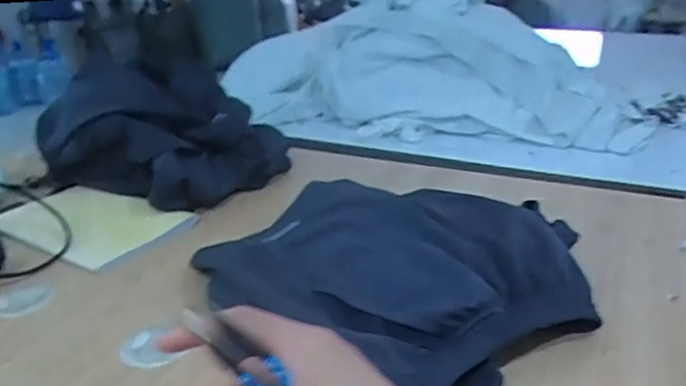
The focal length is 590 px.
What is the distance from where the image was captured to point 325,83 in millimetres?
1289

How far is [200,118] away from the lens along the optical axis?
96.3 centimetres

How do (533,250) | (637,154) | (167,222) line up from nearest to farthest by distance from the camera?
(533,250)
(167,222)
(637,154)

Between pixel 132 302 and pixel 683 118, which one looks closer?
pixel 132 302

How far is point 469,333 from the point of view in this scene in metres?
0.518

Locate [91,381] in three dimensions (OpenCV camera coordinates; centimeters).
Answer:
(-23.1, 17.3, 54.0)

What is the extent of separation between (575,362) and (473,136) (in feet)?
2.284

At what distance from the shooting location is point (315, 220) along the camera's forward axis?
2.288 feet

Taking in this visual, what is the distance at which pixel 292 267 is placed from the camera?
613mm

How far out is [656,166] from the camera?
117.5cm

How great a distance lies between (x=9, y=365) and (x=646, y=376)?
595 mm

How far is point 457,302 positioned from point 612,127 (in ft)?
2.564

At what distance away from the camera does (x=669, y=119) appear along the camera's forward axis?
1176mm

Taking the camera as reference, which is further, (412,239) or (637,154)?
(637,154)

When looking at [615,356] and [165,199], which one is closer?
[615,356]

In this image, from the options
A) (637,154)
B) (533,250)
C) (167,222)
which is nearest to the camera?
(533,250)

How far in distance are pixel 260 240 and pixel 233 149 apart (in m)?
0.286

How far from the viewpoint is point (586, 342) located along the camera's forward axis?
562 mm

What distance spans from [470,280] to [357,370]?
30.3 cm

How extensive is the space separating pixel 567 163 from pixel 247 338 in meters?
0.946

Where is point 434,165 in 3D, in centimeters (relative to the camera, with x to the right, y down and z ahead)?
(16.7, -5.0, 106.4)

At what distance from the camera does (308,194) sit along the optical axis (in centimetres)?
76.2

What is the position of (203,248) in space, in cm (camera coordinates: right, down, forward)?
(-16.8, 6.7, 70.9)
